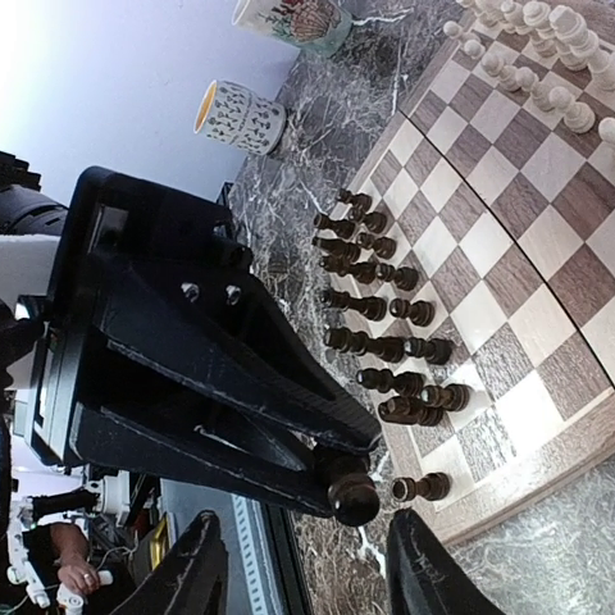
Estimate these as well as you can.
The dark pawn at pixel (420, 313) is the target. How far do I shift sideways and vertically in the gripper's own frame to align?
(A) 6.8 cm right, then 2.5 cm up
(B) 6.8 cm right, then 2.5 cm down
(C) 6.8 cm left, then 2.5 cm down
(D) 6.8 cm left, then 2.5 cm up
(B)
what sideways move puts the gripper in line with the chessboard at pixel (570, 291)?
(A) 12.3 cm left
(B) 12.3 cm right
(B)
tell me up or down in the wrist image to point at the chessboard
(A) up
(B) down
(A)
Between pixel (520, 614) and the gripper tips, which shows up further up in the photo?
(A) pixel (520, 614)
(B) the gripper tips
(B)
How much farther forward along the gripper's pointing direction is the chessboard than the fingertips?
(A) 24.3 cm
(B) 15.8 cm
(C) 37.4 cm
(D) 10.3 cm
(D)
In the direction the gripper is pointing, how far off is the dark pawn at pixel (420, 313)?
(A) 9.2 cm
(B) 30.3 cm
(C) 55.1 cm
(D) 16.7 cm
(D)
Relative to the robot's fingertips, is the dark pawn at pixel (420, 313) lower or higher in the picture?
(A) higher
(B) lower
(A)
